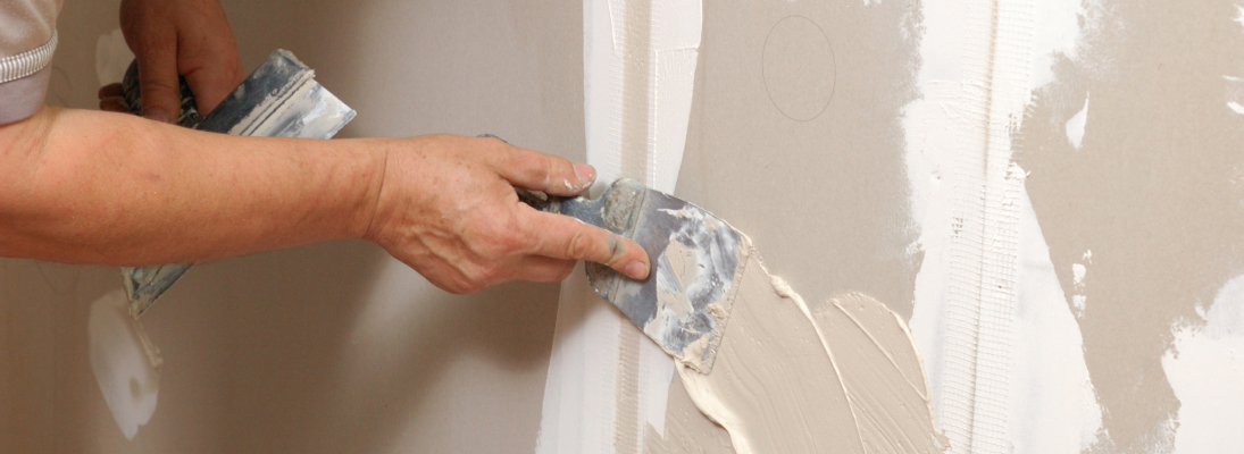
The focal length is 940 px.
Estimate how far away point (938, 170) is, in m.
0.471
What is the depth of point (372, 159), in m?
0.538
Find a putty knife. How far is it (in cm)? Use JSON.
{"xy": [243, 116], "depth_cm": 64.6}
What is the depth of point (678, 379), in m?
0.591
